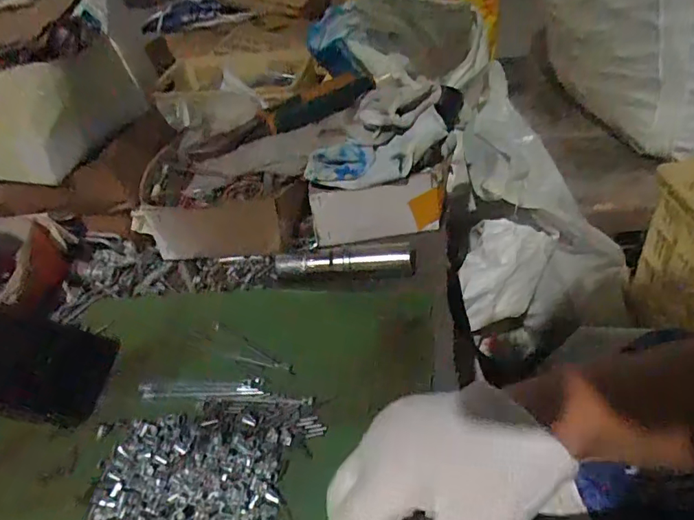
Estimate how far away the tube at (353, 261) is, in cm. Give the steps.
Endpoints: (274, 261), (415, 257)
Real span ≈ 12.5 cm
Span in pixels = √((415 − 274)² + (261 − 257)²) = 141 px
Focal length ≈ 500 px
Depth = focal length × real span / span in pixels = 500 × 12.5 / 141 = 44.3 cm
